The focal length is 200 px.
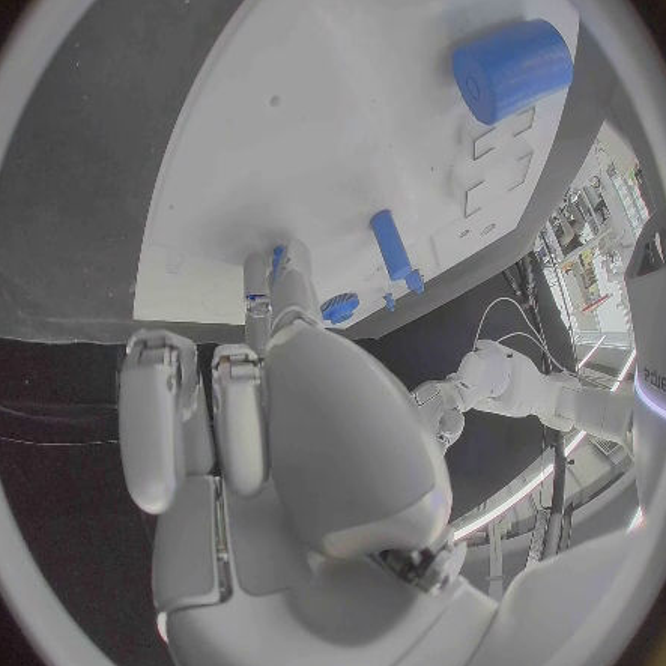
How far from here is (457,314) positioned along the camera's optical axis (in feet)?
2.526

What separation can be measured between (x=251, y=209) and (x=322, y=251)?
0.227 feet

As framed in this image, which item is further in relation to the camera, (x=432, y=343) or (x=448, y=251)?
(x=432, y=343)

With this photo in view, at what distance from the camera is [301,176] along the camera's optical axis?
0.092 m

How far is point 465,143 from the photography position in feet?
0.320

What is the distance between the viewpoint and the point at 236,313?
22.1 cm

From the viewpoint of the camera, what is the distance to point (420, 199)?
5.70 inches

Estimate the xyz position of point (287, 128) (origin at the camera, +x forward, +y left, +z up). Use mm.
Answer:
(68, 19, 70)

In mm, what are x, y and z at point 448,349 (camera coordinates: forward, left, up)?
(789, -497, -61)

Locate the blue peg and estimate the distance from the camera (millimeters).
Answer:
[394,250], 126 millimeters

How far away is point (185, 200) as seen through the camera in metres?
0.074

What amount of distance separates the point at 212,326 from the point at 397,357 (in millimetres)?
817

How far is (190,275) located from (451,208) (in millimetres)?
243

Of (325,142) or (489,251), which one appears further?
(489,251)

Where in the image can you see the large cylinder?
(513, 68)

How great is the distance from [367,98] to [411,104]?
0.087ft

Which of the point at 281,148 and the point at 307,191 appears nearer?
the point at 281,148

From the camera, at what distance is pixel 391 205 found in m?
0.134

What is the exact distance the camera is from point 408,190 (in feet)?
0.435
